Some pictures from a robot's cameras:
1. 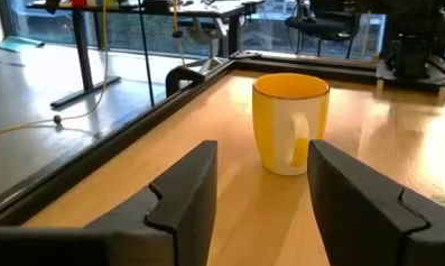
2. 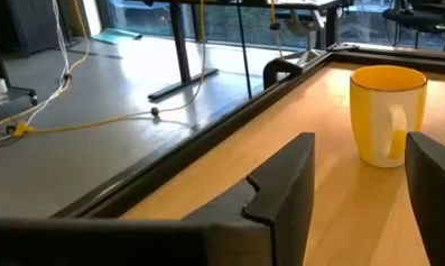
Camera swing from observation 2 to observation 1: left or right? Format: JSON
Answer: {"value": "right"}
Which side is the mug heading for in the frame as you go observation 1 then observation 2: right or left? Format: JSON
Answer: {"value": "right"}
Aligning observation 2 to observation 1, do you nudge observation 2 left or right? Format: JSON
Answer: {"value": "left"}
